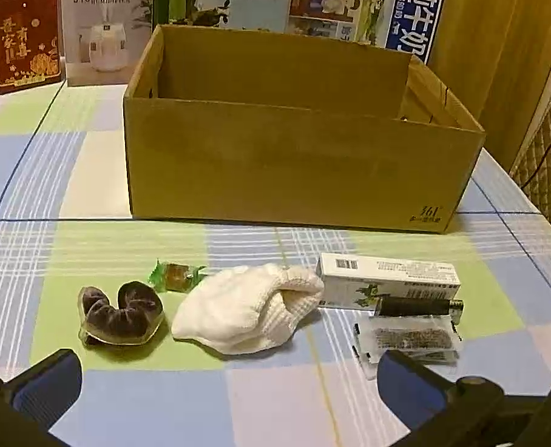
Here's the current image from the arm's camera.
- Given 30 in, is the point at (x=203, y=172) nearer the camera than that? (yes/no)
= Yes
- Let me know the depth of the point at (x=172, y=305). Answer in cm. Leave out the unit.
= 35.4
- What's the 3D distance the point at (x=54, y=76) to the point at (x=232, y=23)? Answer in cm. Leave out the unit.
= 28.9
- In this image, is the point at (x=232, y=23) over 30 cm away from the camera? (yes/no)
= Yes
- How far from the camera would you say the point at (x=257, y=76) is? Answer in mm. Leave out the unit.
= 557
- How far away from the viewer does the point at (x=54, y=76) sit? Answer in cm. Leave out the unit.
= 62.3
